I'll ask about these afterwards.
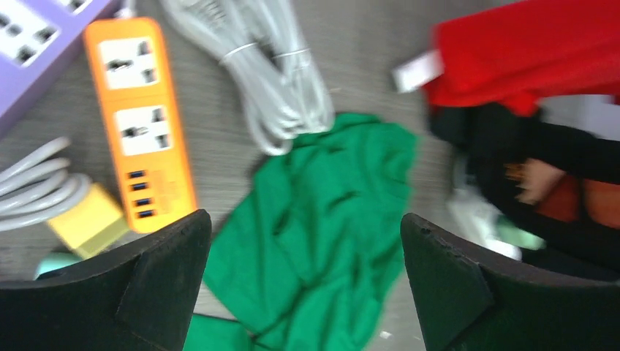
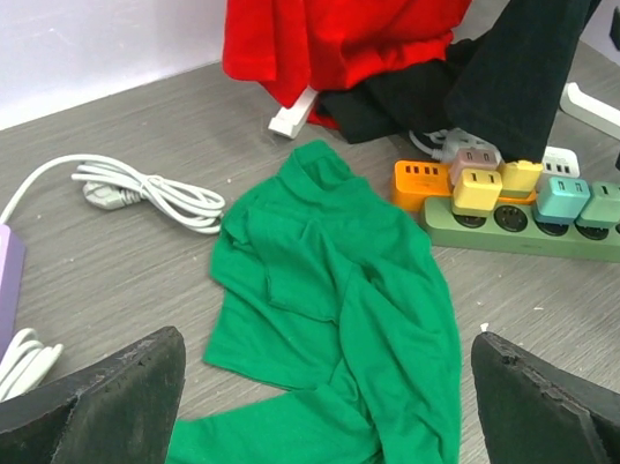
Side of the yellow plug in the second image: right.
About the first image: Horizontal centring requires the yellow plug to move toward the right.
